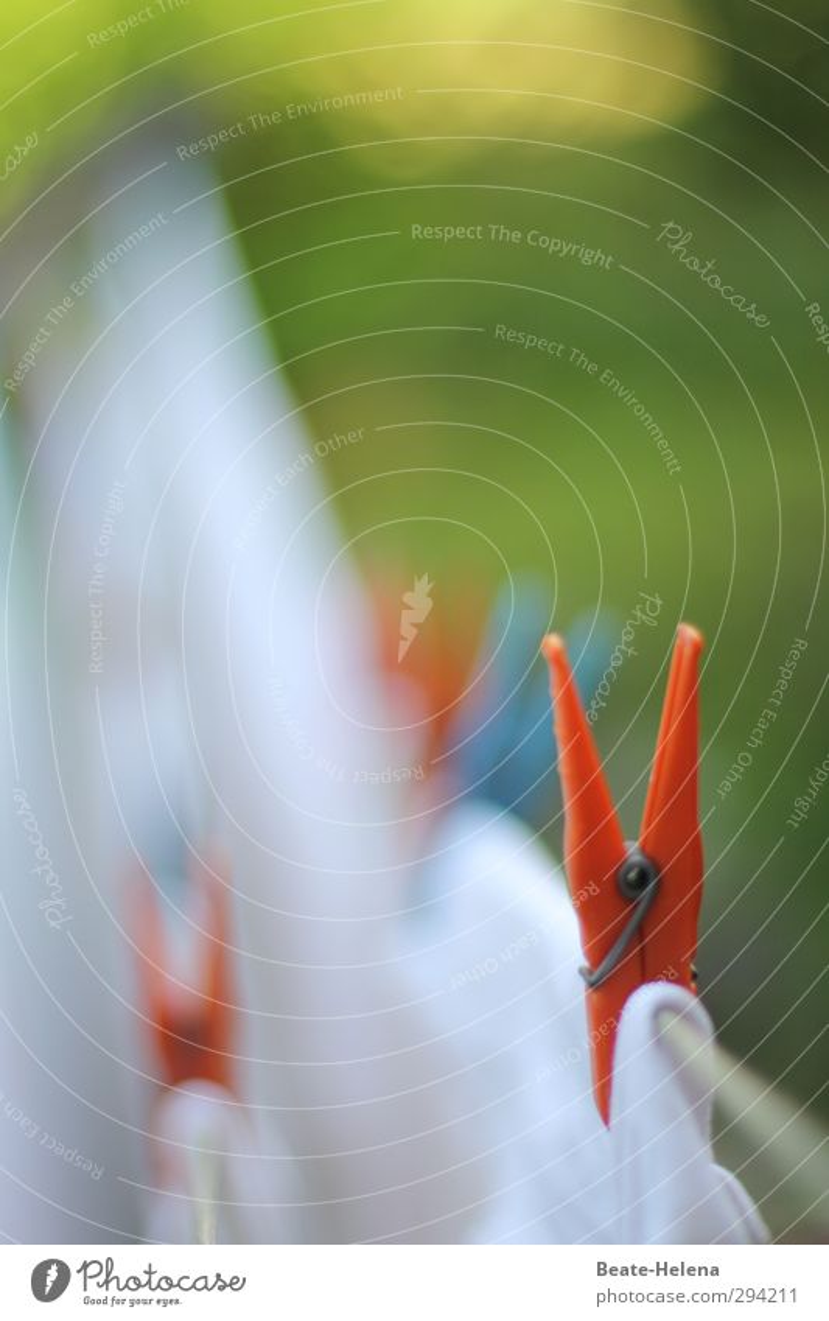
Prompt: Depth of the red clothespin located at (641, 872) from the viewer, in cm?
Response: 31.6cm.

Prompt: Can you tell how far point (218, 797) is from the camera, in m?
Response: 0.328m.

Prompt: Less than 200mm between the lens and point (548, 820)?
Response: No.

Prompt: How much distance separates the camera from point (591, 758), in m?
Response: 0.319m.

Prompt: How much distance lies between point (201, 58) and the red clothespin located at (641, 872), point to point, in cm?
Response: 14.1cm.

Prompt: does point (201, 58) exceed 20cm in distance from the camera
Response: Yes.

